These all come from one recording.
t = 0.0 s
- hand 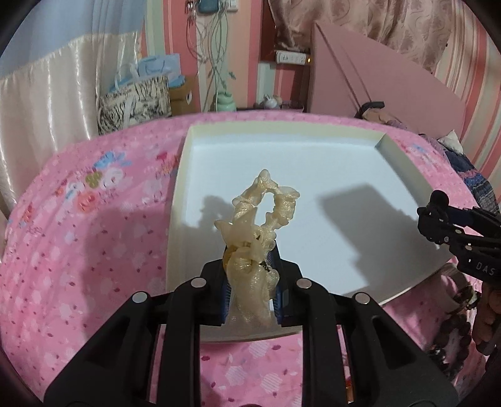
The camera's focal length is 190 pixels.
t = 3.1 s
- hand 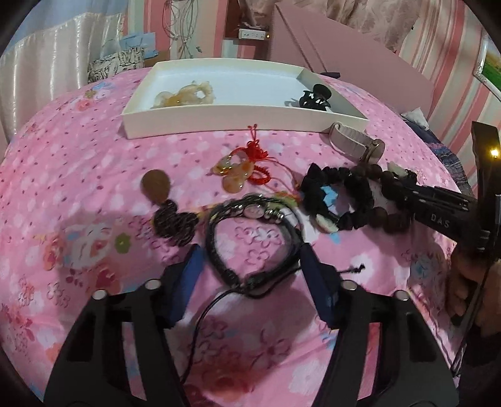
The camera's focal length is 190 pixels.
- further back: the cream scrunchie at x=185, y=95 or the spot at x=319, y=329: The cream scrunchie at x=185, y=95
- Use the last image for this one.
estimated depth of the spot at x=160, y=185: 14.7 cm
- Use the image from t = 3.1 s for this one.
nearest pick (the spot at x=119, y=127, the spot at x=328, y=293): The spot at x=328, y=293
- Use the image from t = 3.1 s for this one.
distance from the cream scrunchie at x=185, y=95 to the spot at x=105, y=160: 11.9 cm
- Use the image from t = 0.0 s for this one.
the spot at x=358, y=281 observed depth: 14.4 cm
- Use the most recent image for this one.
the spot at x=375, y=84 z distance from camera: 103.0 cm
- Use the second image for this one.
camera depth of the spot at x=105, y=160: 15.8 cm
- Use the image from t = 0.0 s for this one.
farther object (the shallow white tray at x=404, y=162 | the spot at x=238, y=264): The shallow white tray at x=404, y=162
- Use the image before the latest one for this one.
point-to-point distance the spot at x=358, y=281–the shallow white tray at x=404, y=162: 22.3 cm
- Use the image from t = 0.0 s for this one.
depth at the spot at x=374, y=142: 28.7 cm
